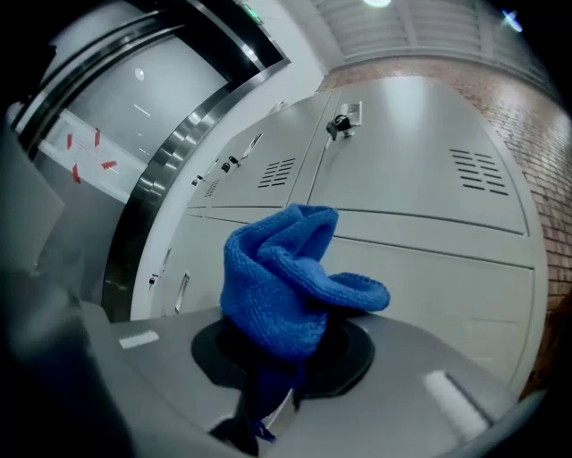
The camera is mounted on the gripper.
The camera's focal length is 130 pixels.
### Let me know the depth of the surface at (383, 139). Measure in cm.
The z-distance from the camera to the surface at (383, 139) is 14.0 cm.

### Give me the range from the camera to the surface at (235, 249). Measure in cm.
The distance between the lens and the surface at (235, 249) is 6.9 cm.

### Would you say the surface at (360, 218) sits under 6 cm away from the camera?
no

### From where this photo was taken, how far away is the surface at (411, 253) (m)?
The distance between the lens and the surface at (411, 253) is 0.085 m.

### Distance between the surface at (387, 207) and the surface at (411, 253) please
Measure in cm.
As the crow flies, the surface at (387, 207) to the surface at (411, 253) is 4.7 cm.

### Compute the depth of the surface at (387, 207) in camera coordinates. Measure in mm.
The estimated depth of the surface at (387, 207) from the camera is 111 mm.

